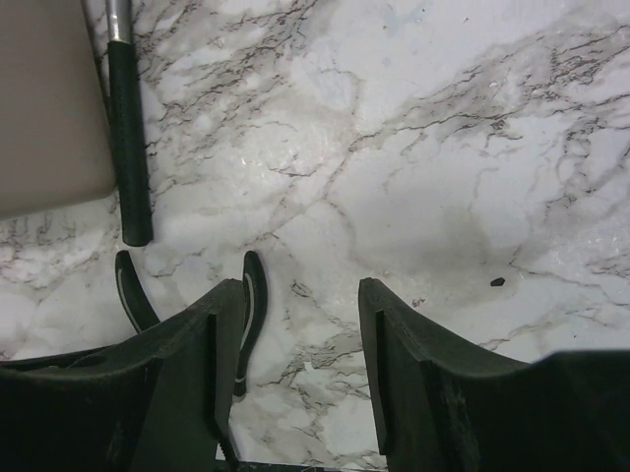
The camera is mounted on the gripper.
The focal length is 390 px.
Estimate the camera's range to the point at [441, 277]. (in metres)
0.20 metres
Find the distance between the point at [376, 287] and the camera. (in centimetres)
13 centimetres
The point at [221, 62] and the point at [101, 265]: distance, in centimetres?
18 centimetres
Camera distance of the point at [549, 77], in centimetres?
17 centimetres
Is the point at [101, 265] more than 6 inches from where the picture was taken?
yes
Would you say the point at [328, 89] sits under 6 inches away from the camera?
no
